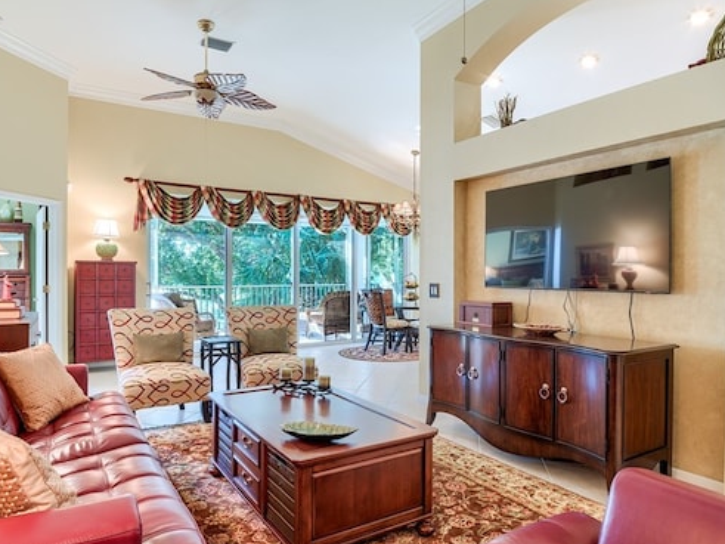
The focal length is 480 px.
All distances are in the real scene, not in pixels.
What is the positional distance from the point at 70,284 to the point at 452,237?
469cm

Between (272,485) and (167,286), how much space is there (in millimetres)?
5272

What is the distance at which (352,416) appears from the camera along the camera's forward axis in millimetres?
2529

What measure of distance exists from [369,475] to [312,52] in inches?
172

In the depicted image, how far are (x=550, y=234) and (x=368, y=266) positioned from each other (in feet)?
17.6

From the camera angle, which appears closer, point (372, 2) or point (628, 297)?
point (628, 297)

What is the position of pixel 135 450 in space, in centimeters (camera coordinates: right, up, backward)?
(-104, -81, -210)

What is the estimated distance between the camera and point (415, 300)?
27.8 ft

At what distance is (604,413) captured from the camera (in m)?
2.70

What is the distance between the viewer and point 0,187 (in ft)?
14.9

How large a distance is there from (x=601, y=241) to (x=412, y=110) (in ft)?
12.1

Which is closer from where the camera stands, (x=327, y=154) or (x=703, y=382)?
(x=703, y=382)

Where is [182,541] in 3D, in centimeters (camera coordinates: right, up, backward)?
(-53, -80, -136)

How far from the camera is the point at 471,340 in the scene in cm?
355

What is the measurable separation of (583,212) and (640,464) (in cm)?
161

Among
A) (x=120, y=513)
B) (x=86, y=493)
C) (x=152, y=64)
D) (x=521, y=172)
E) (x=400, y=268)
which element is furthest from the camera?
(x=400, y=268)

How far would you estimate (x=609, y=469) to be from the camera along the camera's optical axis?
104 inches

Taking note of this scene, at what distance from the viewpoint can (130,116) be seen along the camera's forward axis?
6.32 m

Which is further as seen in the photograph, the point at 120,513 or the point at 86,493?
the point at 86,493

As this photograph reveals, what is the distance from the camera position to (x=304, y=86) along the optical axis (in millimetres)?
5953

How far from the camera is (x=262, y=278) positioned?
767 centimetres

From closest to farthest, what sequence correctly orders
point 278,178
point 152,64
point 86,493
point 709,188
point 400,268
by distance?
point 86,493
point 709,188
point 152,64
point 278,178
point 400,268

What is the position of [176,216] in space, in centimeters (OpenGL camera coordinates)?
(-260, 77, -652)
